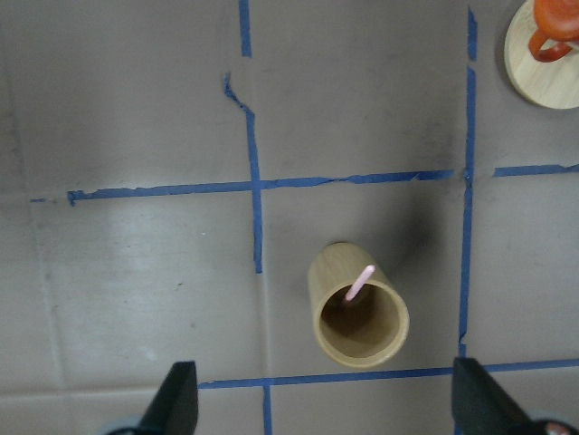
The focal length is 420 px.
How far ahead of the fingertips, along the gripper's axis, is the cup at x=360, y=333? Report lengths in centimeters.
Approximately 25.2 centimeters.
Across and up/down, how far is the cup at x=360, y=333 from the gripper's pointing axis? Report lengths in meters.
Move 0.056 meters right and 0.081 meters down.
